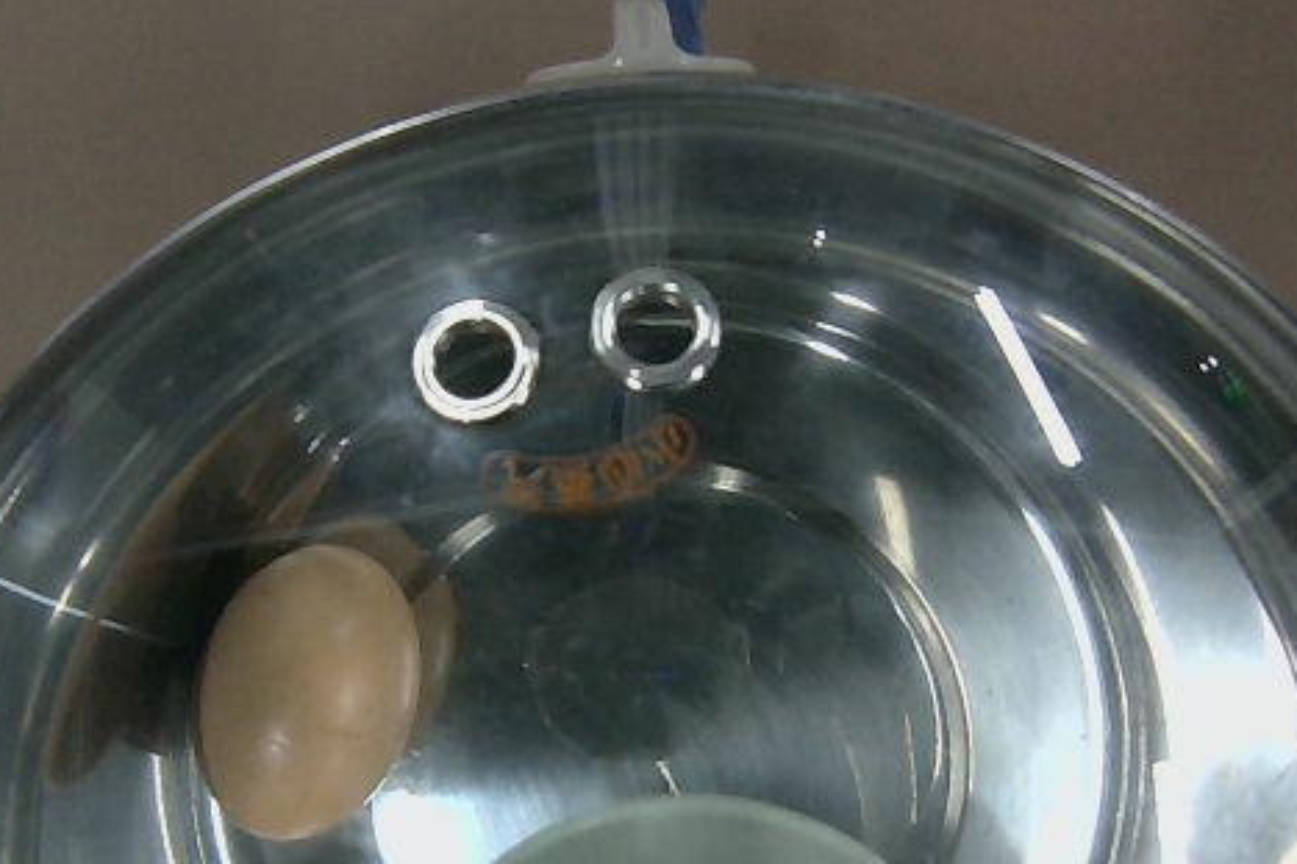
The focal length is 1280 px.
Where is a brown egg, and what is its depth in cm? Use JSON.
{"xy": [309, 690], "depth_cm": 23.9}
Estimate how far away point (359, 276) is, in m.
0.196
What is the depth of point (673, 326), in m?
0.233
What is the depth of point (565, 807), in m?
0.278
